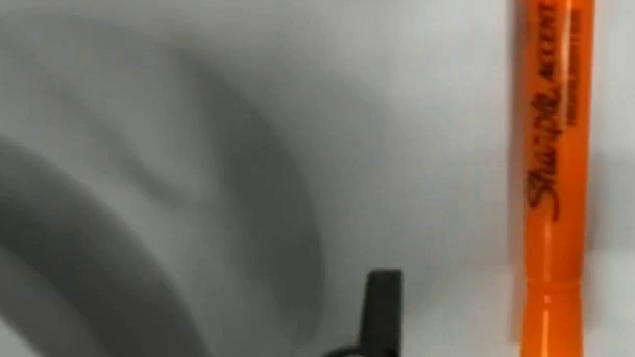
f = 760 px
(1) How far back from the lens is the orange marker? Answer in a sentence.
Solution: That's 192 mm.
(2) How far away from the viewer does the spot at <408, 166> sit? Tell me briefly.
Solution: About 210 mm.
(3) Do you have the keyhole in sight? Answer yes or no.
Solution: no
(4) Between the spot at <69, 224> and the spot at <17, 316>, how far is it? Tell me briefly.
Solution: roughly 52 mm
